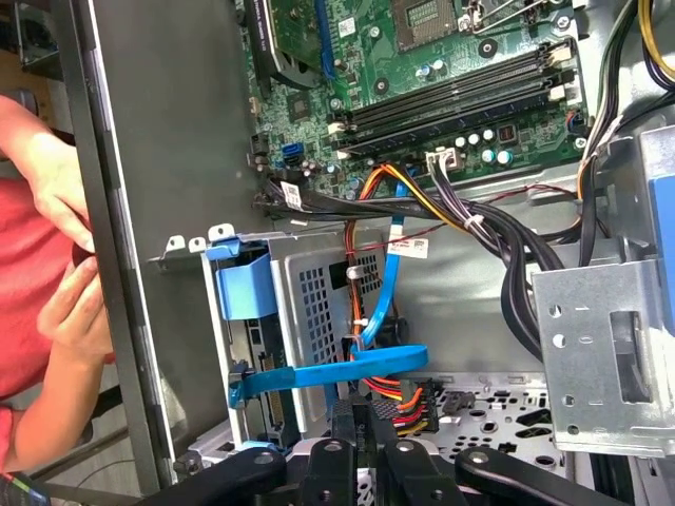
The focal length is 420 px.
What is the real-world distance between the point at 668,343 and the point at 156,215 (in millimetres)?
243

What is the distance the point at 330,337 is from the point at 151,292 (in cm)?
10.5

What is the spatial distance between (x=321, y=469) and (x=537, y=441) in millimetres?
173

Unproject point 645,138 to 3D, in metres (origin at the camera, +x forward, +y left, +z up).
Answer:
(0.120, -0.090, 0.035)

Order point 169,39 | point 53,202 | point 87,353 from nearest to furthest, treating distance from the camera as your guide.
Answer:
point 169,39 → point 53,202 → point 87,353

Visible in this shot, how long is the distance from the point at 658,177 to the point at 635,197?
2.4 centimetres

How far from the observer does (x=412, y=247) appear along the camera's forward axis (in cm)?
26.2

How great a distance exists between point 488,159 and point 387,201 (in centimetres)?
7.3

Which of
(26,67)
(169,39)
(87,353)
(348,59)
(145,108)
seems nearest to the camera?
(145,108)

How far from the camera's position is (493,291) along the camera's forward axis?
11.72 inches

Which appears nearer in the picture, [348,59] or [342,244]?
[342,244]

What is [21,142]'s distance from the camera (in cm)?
51.0

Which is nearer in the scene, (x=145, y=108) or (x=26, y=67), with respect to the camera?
(x=145, y=108)

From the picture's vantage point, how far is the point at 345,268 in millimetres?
270

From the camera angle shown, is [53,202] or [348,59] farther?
[53,202]

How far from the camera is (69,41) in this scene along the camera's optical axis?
0.734 ft

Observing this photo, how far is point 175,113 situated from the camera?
0.908ft

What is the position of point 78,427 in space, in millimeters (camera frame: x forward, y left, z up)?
(595, 369, -244)

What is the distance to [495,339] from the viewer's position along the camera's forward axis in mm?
300

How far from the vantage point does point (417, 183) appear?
0.275 m

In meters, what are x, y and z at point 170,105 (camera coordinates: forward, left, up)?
(0.272, 0.108, 0.099)

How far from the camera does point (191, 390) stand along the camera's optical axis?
257 millimetres

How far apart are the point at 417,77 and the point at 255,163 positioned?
14.7 cm
